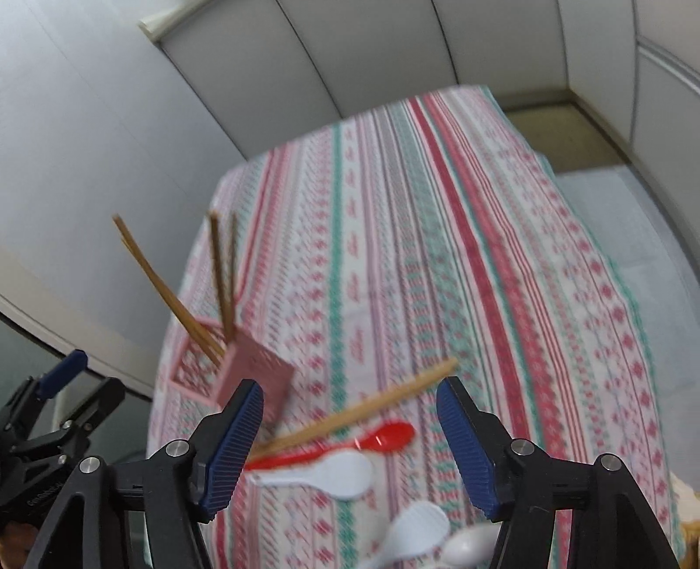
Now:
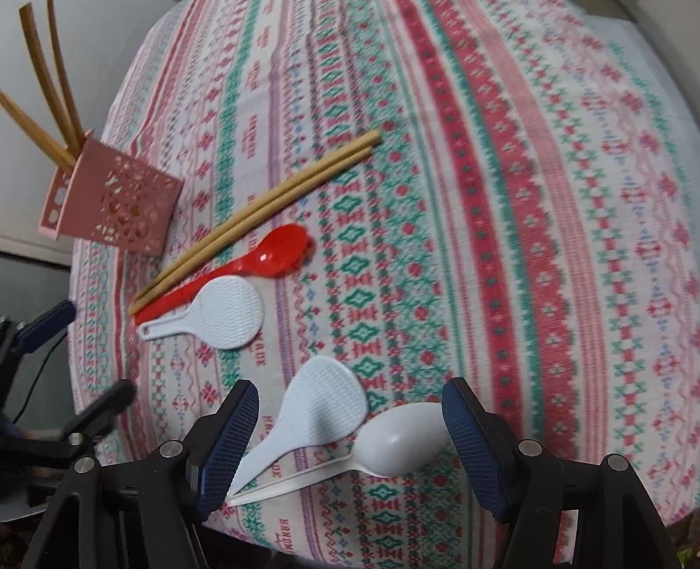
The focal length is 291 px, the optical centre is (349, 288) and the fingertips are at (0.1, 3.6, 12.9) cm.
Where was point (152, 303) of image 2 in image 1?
[268, 459]
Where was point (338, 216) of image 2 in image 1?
[431, 414]
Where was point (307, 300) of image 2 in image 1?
[409, 468]
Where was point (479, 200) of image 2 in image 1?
[518, 405]
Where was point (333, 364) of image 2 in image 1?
[426, 506]
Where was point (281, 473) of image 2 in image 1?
out of view
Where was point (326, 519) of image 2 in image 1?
out of view
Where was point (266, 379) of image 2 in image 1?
[376, 517]
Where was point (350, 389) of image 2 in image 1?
[439, 519]
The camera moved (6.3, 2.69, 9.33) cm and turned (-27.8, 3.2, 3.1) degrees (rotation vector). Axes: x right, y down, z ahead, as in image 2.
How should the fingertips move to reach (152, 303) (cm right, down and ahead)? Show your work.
Same point in image 1: (268, 459)
Lens distortion: too large to triangulate
Depth ≈ 19.2 cm
Right of the camera ≈ -15.5 cm
Down from the camera ≈ 1.2 cm
Offset = (right, down, depth) - fingertips = (-15.5, 1.2, 19.2) - (0.1, 3.6, 12.9) = (-15.6, -2.4, 6.3) cm
Between the fingers? no
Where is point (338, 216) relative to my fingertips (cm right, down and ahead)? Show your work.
Same point in image 1: (431, 414)
Lens distortion: too large to triangulate
Depth ≈ 15.0 cm
Right of the camera = (x - centre x) × depth / focal length = (338 - 349) × 15.0 / 291 = -0.6 cm
Down from the camera = (y - centre y) × depth / focal length = (216 - 288) × 15.0 / 291 = -3.7 cm
Offset = (right, down, depth) - fingertips = (-0.6, -3.7, 15.0) - (0.1, 3.6, 12.9) = (-0.7, -7.3, 2.1) cm
Between the fingers? no
